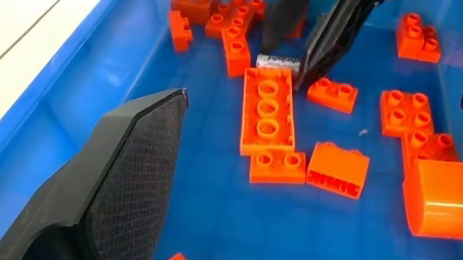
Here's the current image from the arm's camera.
Measured across, the orange brick at (337, 96) comes to 0.017 m.
Lengthwise, the orange brick at (337, 96) comes in at around 0.030 m.
The distance between the lens and the orange brick at (337, 96) is 0.261 m.
